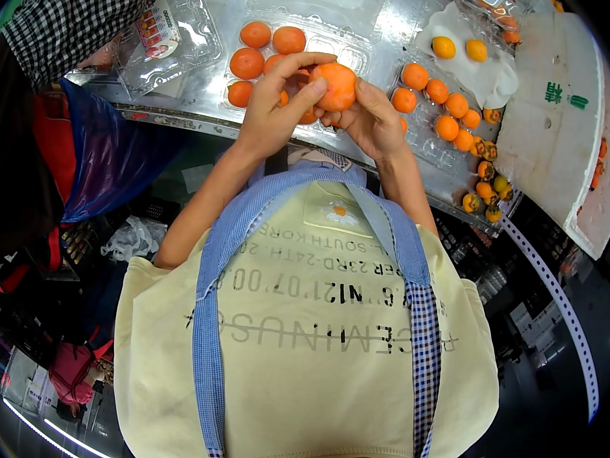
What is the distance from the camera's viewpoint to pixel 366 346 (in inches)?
5.19

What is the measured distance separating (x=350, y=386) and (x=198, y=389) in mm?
94

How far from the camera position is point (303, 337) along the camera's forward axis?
0.137 metres

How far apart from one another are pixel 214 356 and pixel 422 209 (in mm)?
297

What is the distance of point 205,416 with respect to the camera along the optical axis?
10.0cm

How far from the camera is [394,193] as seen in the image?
298 mm

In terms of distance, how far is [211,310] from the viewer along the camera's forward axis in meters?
0.146

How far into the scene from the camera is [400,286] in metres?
0.166

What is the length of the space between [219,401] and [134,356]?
0.082 m

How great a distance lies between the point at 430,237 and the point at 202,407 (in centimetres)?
26.8

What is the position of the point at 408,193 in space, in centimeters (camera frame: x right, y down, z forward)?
(13.7, -4.6, 28.6)

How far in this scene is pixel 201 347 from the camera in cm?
12.8

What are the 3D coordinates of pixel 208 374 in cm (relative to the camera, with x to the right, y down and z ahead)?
(-5.9, 9.3, 11.8)

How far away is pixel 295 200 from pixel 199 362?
15.6cm

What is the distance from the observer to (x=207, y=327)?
5.42 inches

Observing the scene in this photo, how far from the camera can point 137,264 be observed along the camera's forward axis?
0.738 ft

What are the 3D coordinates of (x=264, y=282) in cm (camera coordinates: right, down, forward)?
(-2.6, 3.6, 15.1)
